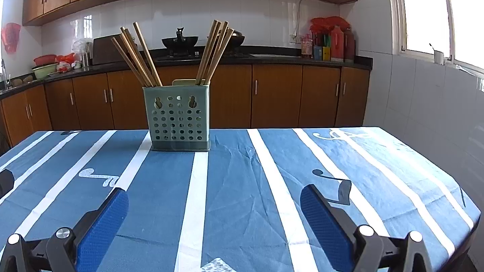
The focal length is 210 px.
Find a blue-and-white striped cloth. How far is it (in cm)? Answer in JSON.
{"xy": [216, 256], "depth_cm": 20.2}
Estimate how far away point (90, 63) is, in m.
1.873
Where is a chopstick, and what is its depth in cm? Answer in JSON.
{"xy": [227, 36], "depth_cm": 32.3}
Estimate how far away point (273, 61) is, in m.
1.456
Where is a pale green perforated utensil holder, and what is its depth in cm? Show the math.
Pixel: (177, 109)
Endpoints: (146, 115), (209, 115)
Span in the image = 209 - 146 = 63 px
True span ~ 12.9 cm
Depth = focal length * true span / span in the image = 210 * 12.9 / 63 = 43.0 cm
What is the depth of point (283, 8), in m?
1.792
